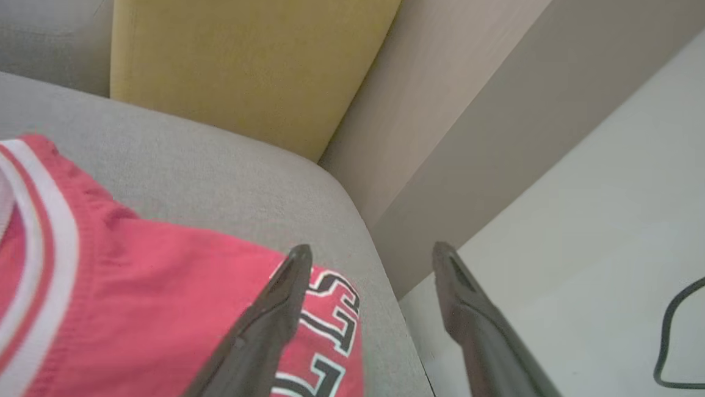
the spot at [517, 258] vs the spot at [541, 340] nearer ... spot at [541, 340]
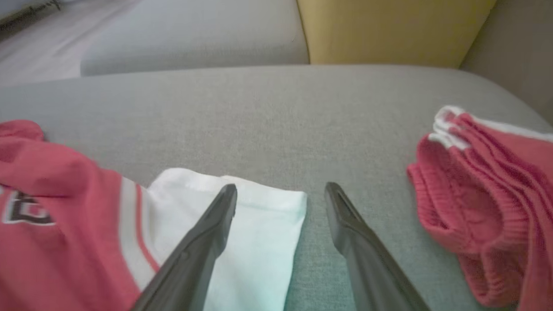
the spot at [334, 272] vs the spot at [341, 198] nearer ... spot at [341, 198]
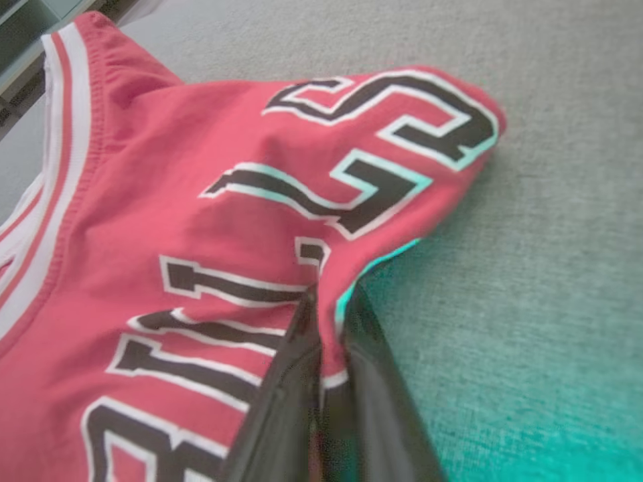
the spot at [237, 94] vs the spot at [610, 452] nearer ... spot at [610, 452]
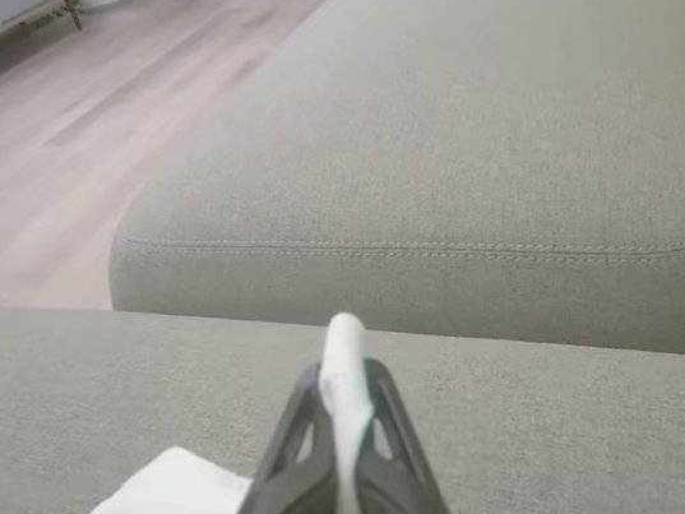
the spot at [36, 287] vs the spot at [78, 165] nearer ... spot at [36, 287]
